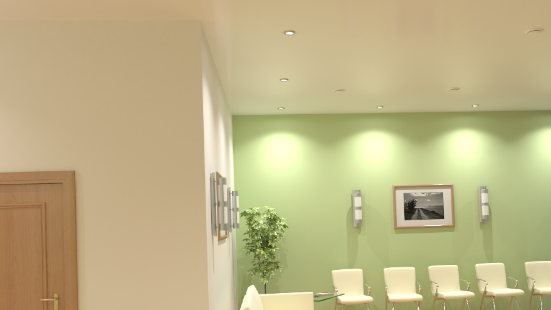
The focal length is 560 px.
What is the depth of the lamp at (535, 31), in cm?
519.9
